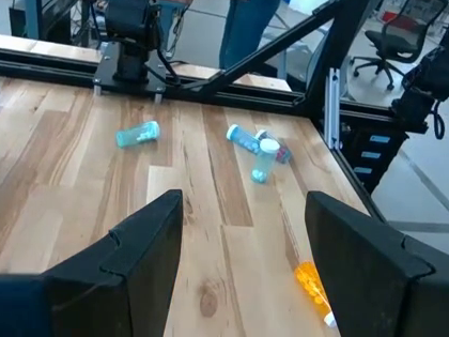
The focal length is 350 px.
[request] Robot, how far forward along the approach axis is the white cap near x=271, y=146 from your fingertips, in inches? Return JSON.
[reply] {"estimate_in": 13.7}
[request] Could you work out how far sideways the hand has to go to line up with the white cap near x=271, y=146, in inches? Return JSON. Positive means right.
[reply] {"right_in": 2.3}
